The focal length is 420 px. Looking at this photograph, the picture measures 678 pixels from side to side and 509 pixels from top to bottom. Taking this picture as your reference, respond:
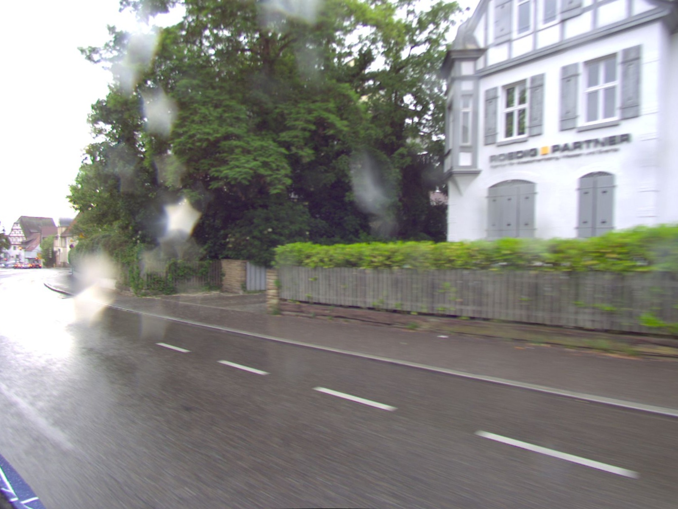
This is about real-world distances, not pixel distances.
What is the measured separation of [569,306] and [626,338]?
825 mm

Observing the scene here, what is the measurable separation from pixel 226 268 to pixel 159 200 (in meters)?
3.85

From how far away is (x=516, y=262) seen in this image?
284 inches

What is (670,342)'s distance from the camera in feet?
18.2

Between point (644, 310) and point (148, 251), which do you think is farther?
point (148, 251)

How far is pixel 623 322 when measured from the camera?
5918 mm

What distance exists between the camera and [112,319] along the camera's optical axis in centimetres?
1780

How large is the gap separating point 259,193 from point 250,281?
12.6 ft

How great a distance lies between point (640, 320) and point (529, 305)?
1.42m

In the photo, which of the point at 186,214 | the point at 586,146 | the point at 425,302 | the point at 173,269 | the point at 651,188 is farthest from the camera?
the point at 186,214

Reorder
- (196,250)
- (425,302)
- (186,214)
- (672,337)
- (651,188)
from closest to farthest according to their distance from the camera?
(672,337)
(425,302)
(651,188)
(196,250)
(186,214)

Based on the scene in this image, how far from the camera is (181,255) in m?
17.7

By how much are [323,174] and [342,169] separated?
10.0 ft

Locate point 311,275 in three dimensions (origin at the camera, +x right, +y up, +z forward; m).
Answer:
(-0.64, -0.46, 9.71)

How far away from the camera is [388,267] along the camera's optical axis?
8354 millimetres

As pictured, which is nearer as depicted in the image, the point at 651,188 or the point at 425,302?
the point at 425,302

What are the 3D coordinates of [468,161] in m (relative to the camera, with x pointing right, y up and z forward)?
(4.87, 3.41, 16.10)

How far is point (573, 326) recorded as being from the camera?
6403mm

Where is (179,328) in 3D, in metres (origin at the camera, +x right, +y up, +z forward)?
(-6.06, -2.74, 15.88)

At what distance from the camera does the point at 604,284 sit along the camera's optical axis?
6.06m

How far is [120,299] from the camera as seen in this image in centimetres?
1534

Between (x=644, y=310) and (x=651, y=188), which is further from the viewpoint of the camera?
(x=651, y=188)

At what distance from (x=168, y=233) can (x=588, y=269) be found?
15.9m
